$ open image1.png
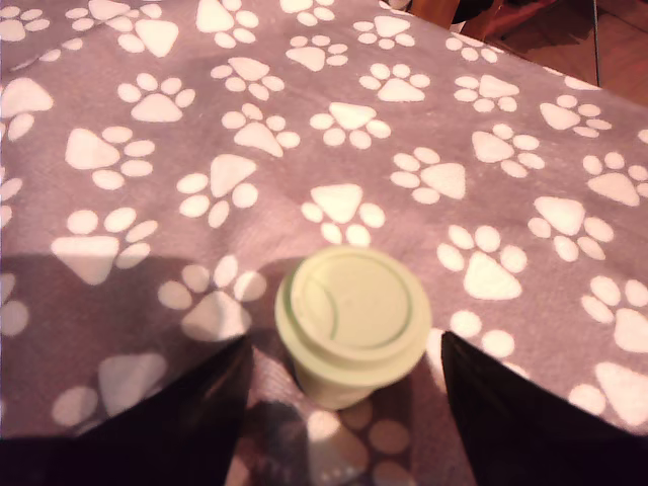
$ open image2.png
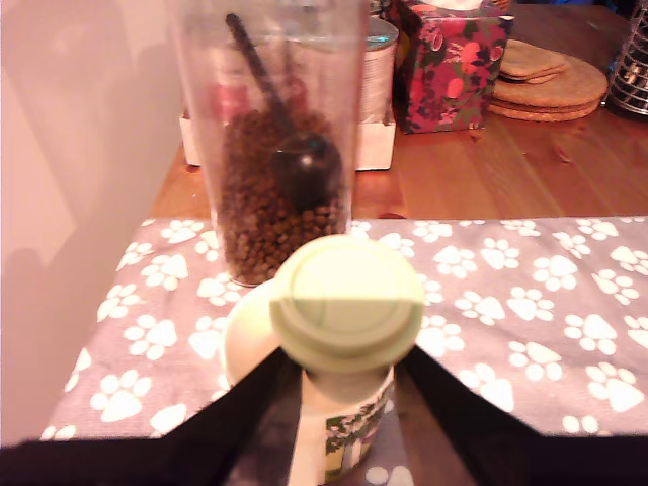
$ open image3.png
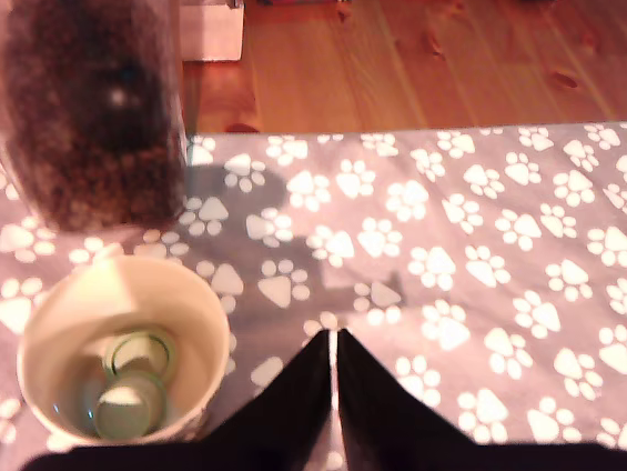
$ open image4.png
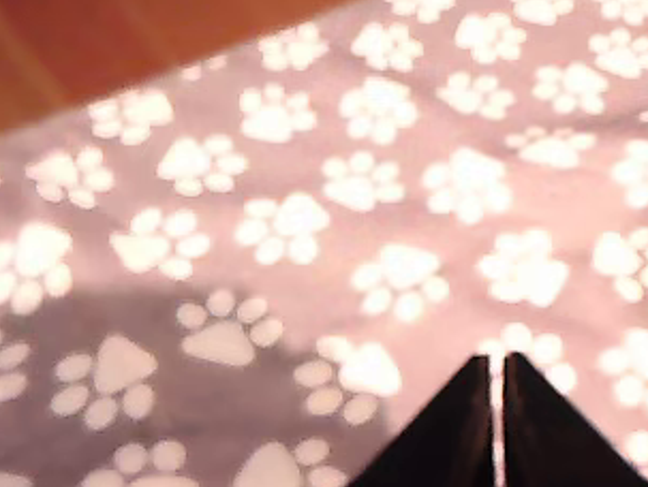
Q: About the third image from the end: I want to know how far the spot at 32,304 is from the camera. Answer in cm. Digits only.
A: 56.7
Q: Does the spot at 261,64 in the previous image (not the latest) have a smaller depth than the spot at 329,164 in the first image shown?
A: Nope.
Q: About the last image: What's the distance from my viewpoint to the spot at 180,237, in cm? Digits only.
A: 35.7
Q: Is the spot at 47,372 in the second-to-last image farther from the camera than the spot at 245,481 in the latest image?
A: Nope.
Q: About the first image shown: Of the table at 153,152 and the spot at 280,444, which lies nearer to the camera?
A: spot at 280,444
